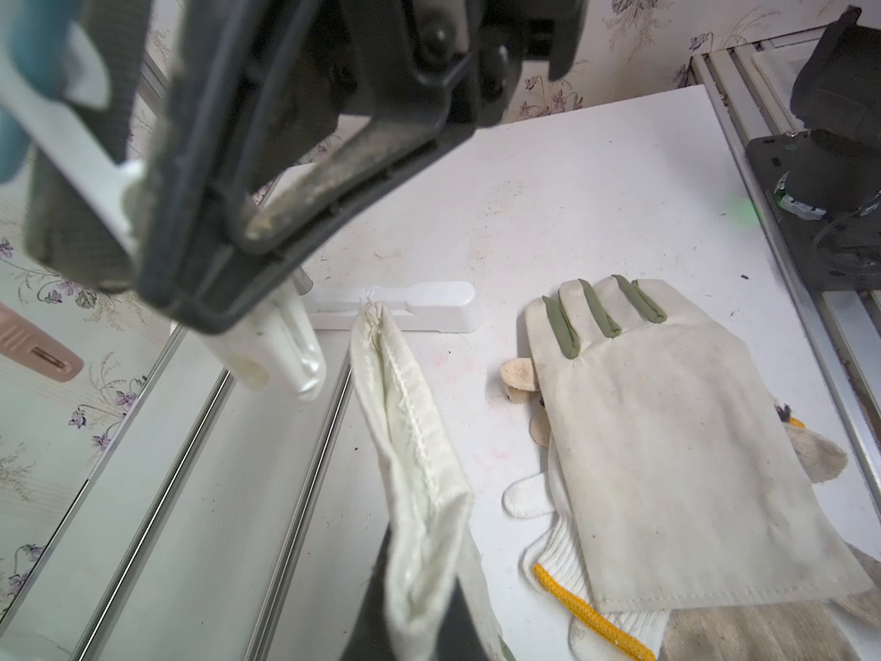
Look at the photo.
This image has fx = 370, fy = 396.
<question>Give me the depth of the off-white canvas glove seen at (x=703, y=526). Answer in meters. Round it.</question>
<answer>Somewhere near 0.22m.</answer>
<question>Guess the length of the off-white canvas glove seen at (x=703, y=526). Answer in meters. Round it.</question>
<answer>I make the off-white canvas glove seen at (x=703, y=526) about 0.23m.</answer>
